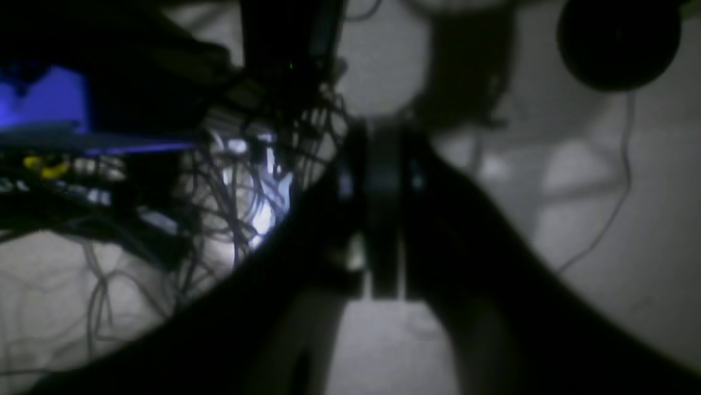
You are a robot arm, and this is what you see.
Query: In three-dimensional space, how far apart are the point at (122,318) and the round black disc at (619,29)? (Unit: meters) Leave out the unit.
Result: 0.875
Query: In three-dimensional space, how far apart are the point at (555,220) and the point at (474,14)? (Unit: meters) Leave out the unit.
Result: 0.339
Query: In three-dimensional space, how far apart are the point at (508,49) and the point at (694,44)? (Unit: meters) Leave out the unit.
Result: 0.274
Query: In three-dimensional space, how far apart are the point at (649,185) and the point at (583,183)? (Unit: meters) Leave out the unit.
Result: 0.103
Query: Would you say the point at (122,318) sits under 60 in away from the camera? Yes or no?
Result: yes
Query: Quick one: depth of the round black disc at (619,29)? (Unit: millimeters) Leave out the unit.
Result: 564
